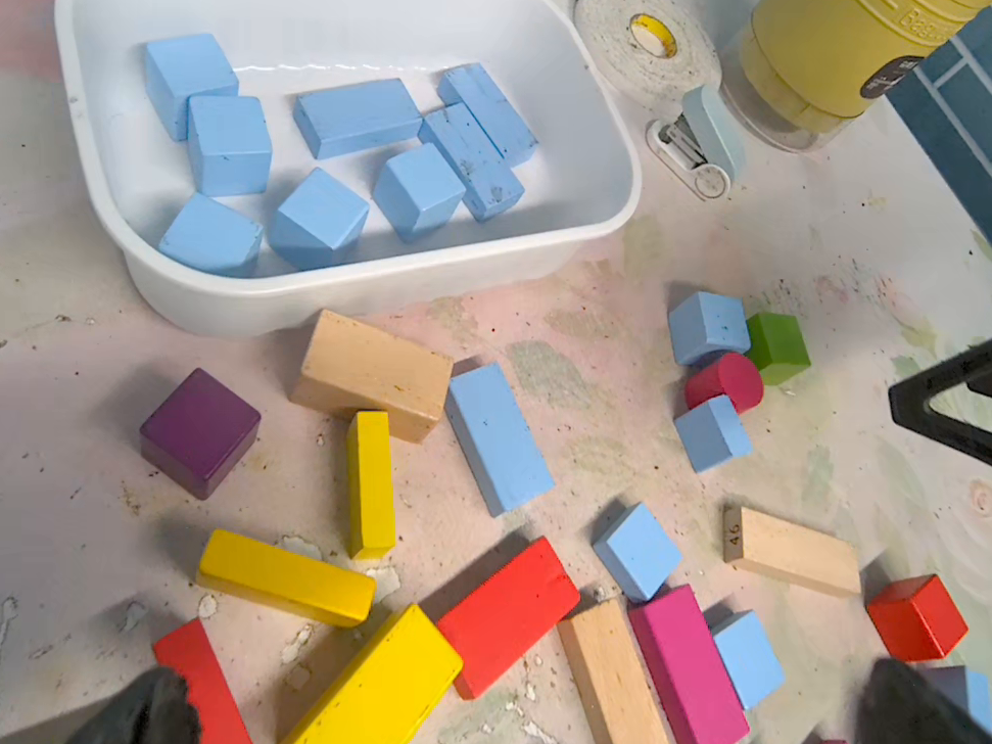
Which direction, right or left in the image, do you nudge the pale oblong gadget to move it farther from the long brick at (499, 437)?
Right

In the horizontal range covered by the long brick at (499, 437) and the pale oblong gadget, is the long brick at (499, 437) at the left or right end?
Left

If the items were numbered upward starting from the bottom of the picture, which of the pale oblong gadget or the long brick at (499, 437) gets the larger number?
The pale oblong gadget

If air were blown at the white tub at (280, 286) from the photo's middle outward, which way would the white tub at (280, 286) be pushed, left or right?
Left

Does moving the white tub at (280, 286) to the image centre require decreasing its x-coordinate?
No

